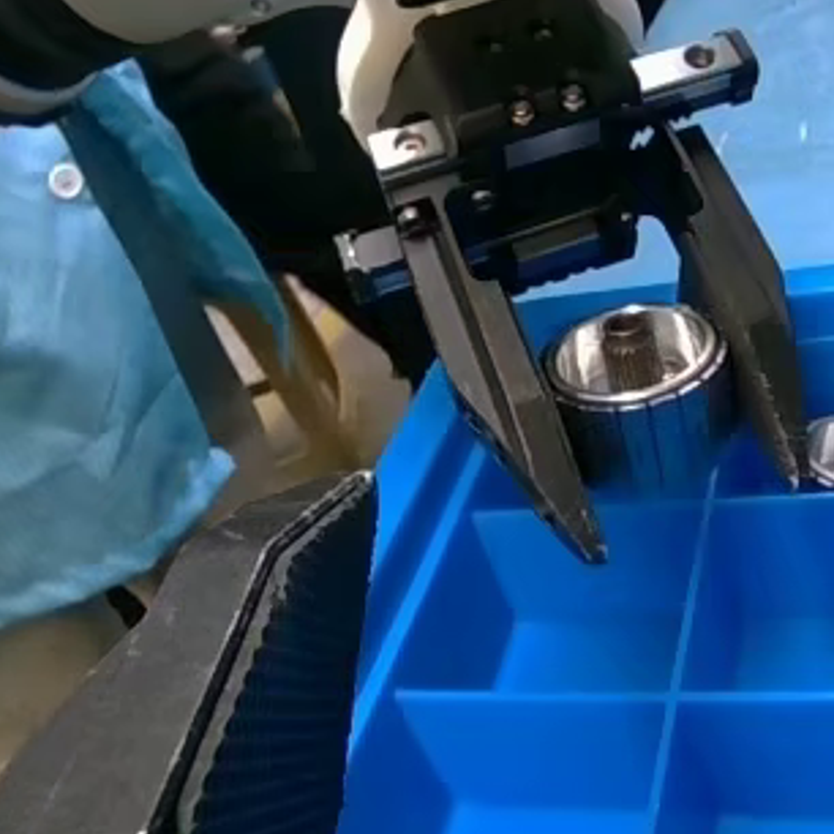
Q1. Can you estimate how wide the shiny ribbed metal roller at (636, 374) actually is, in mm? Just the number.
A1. 29

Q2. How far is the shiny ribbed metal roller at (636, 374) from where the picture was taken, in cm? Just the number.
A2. 19.8

